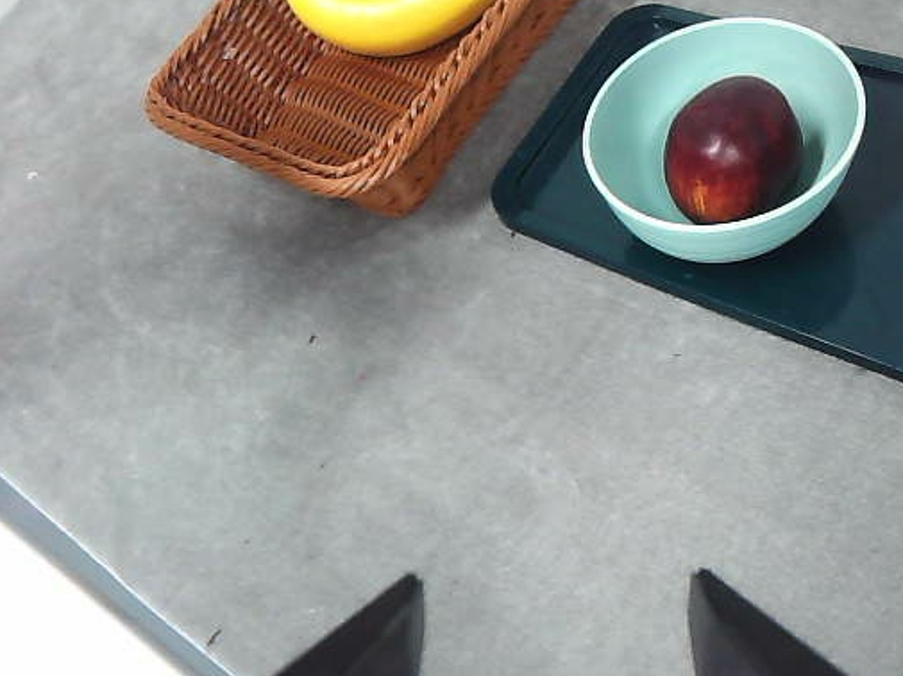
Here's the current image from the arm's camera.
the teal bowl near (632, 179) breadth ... 11.9 centimetres
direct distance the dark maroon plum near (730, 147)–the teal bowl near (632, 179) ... 5.7 centimetres
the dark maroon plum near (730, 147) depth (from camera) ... 34.6 centimetres
